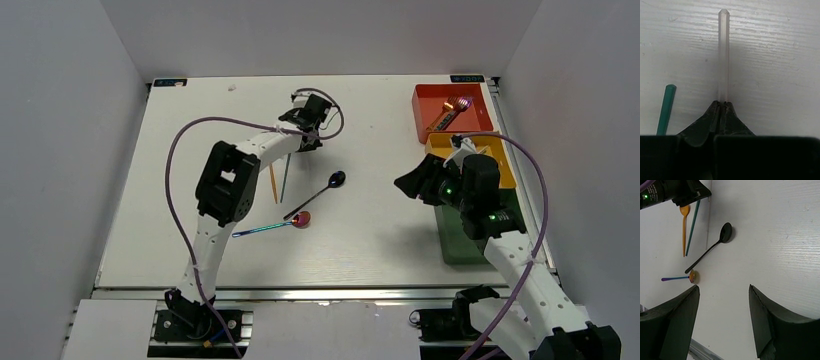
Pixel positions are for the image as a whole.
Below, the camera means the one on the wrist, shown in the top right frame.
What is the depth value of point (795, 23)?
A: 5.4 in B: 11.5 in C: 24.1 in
A
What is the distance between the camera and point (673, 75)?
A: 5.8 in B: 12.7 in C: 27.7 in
A
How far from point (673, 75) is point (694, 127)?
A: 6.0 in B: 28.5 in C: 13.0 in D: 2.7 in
D
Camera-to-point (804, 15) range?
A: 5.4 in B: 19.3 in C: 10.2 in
A
